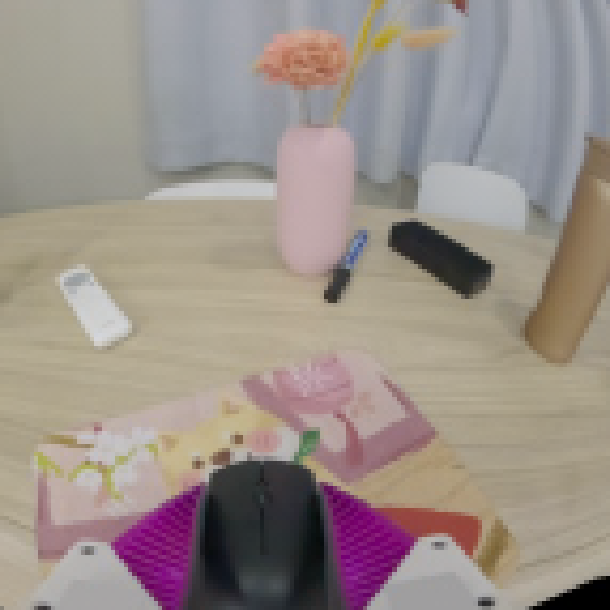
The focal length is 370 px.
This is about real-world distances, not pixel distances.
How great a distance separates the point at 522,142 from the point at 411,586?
3.521 feet

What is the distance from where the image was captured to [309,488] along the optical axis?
132 millimetres

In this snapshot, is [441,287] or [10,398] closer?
[10,398]

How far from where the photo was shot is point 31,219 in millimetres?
495

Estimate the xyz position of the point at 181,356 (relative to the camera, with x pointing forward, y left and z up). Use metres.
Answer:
(0.272, 0.094, -0.038)

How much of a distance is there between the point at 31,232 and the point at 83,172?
555 mm

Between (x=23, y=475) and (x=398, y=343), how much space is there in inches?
11.85

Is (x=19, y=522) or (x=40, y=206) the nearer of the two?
(x=19, y=522)

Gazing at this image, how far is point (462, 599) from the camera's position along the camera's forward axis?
61 millimetres

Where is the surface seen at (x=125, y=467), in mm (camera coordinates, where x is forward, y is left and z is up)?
(188, 106, -95)

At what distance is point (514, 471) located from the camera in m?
0.21

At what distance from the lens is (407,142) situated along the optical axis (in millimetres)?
868

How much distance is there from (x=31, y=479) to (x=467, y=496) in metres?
0.27

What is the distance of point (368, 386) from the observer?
0.26 meters

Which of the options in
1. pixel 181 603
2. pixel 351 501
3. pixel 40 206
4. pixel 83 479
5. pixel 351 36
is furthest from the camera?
pixel 40 206

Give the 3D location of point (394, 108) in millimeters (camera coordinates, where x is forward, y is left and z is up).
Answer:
(727, -206, 437)

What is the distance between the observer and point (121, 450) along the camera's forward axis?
0.647 ft

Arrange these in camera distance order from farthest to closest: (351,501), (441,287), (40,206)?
1. (40,206)
2. (441,287)
3. (351,501)

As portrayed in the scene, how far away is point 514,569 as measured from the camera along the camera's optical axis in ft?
0.49

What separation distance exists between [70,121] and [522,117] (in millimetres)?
1209

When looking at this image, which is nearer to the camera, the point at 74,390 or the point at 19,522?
the point at 19,522

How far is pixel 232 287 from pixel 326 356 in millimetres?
122

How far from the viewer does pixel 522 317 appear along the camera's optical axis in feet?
1.17
